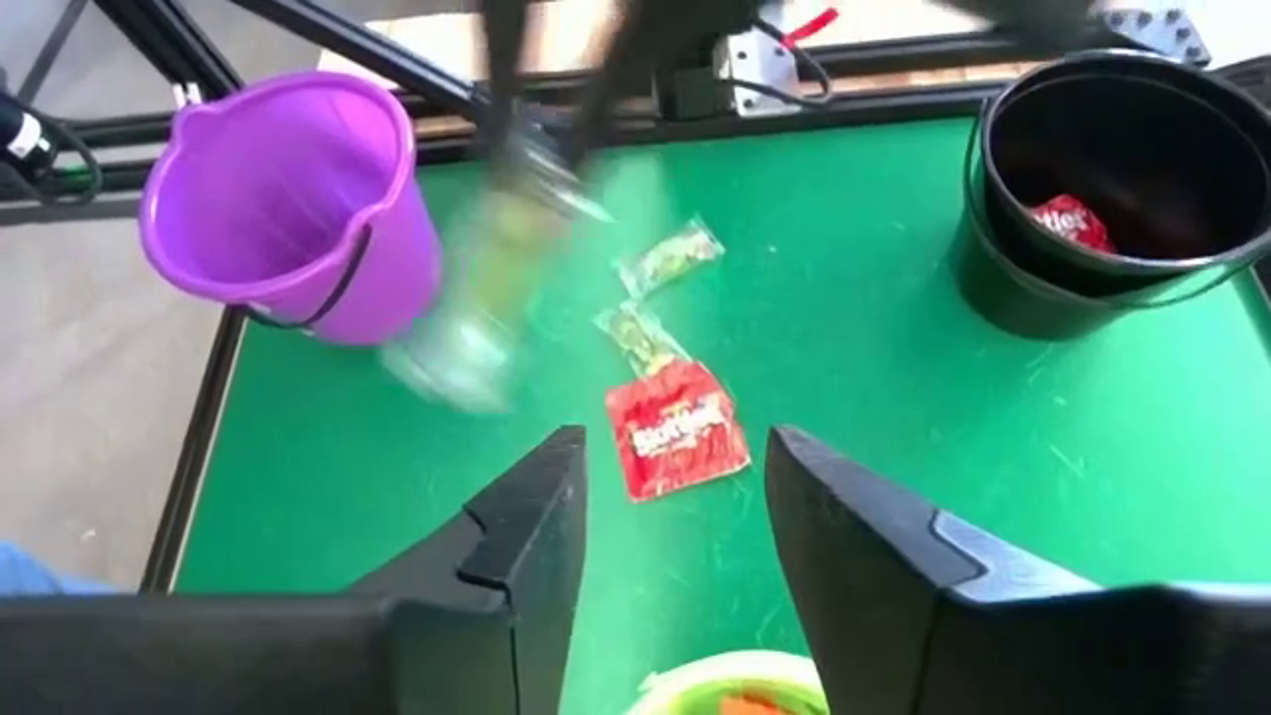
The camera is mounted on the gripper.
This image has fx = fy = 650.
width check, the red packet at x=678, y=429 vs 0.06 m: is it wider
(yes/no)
Yes.
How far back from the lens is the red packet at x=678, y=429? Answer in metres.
0.413 m.
